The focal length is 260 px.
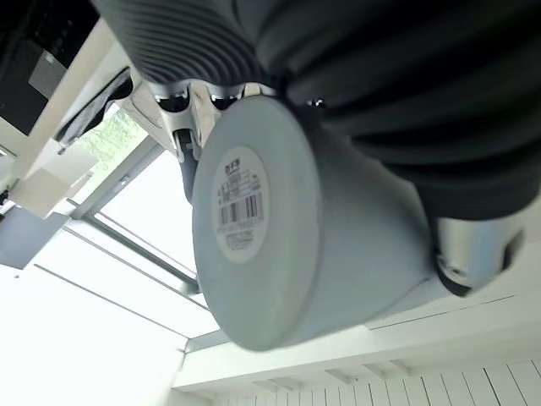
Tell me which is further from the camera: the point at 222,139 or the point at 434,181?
the point at 222,139

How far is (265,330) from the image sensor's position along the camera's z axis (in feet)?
0.259

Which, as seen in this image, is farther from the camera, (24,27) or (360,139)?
(24,27)

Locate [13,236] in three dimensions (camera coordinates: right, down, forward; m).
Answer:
(-1.128, 0.084, 1.117)

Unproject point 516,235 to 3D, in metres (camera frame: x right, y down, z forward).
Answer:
(0.064, 0.005, 0.069)

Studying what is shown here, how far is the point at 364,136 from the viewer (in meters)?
0.060

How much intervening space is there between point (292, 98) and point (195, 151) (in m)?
0.092

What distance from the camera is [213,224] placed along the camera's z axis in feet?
0.328

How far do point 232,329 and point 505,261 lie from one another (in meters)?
0.087

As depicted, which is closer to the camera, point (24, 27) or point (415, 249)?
point (415, 249)

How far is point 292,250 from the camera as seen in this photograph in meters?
0.070

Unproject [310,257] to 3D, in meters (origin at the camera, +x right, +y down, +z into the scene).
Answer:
(0.009, 0.010, 0.067)

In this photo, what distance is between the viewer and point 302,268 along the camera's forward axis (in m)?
0.069

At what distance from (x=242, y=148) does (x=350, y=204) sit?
0.131 ft

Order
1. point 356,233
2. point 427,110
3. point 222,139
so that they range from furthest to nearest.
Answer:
1. point 222,139
2. point 356,233
3. point 427,110

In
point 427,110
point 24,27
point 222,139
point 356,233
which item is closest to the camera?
point 427,110

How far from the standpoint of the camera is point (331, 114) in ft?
0.196

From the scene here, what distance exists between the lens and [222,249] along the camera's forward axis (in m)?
0.096

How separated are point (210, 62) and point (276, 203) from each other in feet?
0.147

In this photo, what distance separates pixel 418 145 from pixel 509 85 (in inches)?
0.63

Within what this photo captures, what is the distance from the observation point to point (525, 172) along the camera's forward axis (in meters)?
0.050

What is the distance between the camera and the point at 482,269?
7.9 centimetres

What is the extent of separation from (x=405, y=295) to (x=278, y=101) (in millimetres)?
73
